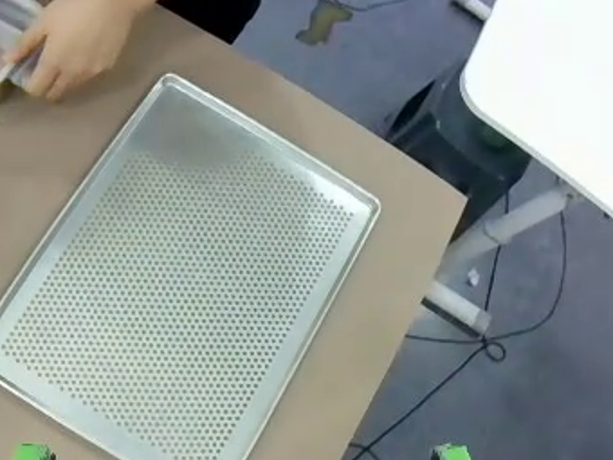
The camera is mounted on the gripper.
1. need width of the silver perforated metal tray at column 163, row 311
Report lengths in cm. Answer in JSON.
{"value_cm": 30.5}
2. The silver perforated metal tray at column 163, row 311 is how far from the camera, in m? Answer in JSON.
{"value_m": 0.698}
